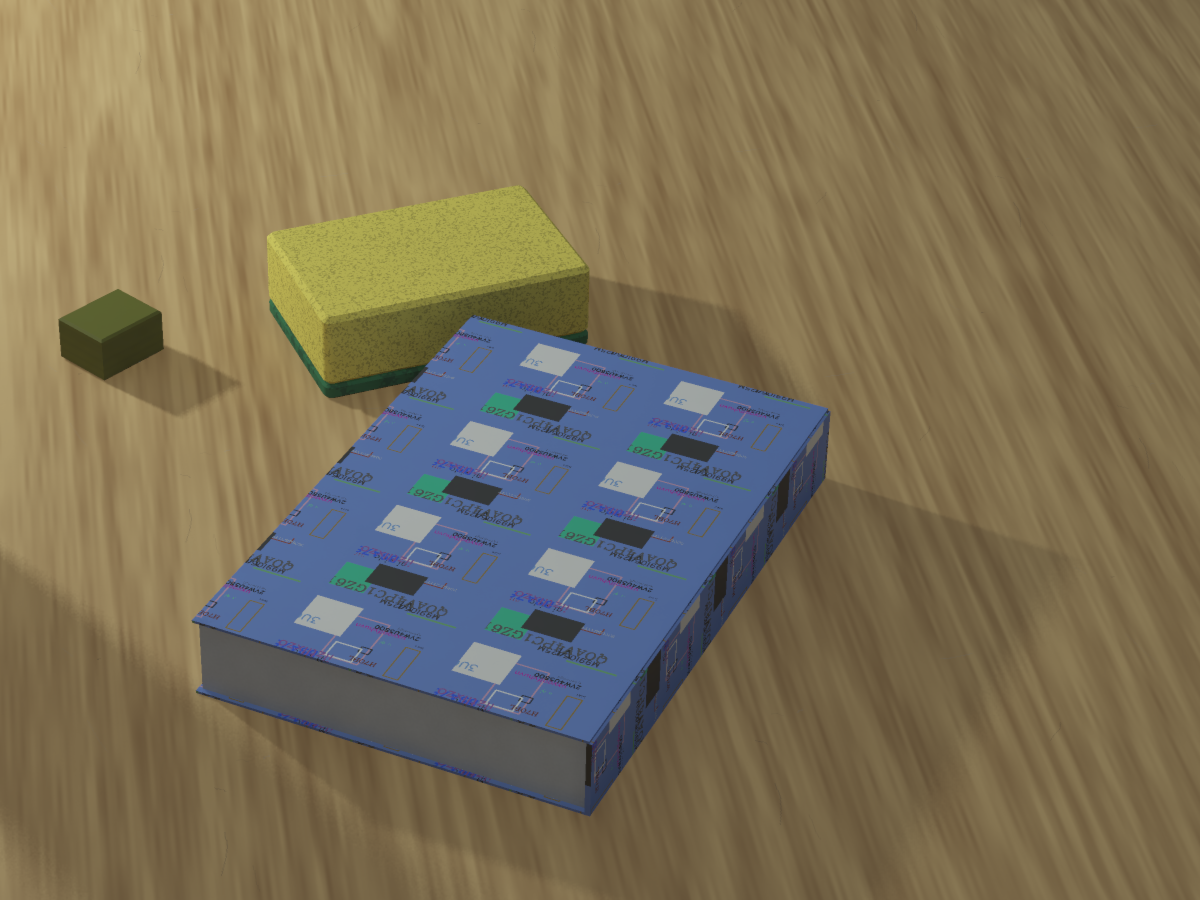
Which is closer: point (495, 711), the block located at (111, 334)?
Point (495, 711) is closer.

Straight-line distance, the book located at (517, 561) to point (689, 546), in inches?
That's roughly 2.4 inches.

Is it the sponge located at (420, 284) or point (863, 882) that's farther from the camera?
My answer is the sponge located at (420, 284).

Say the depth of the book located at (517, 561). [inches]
Depth: 44.3 inches.

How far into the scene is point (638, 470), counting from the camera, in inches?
I'd say 46.1 inches.

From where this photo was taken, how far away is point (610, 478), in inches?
Roughly 46.0 inches.

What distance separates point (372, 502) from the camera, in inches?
About 45.3 inches.

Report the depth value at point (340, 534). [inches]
I'd estimate 44.7 inches.

